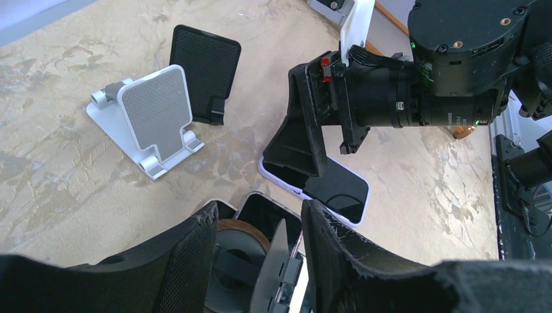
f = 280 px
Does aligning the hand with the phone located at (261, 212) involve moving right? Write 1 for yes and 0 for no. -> 0
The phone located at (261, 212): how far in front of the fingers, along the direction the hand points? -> 77 mm
